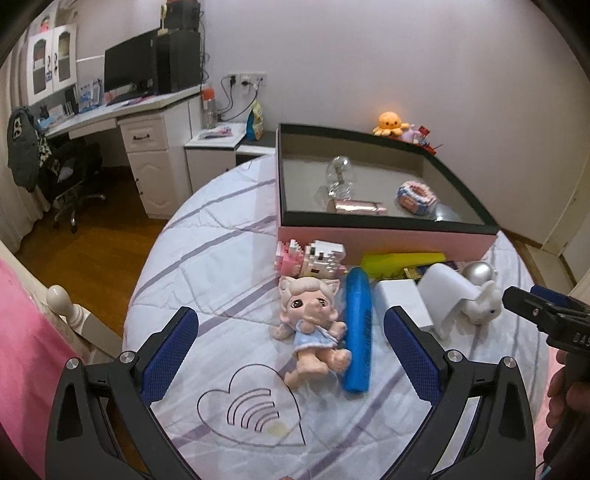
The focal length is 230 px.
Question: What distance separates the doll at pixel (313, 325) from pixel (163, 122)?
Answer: 108.3 centimetres

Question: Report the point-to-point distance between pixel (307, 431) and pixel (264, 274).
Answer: 12.9 centimetres

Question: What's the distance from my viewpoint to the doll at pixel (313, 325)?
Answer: 13.3 centimetres

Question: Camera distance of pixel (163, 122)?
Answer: 81.4 centimetres

